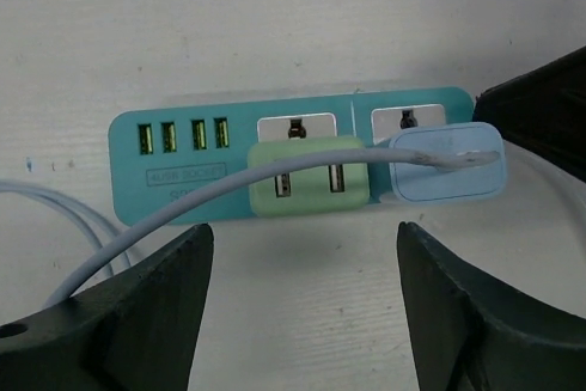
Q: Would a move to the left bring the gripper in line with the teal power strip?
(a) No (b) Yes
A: (b)
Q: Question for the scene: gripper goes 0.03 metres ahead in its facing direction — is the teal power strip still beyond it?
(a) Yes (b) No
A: (a)
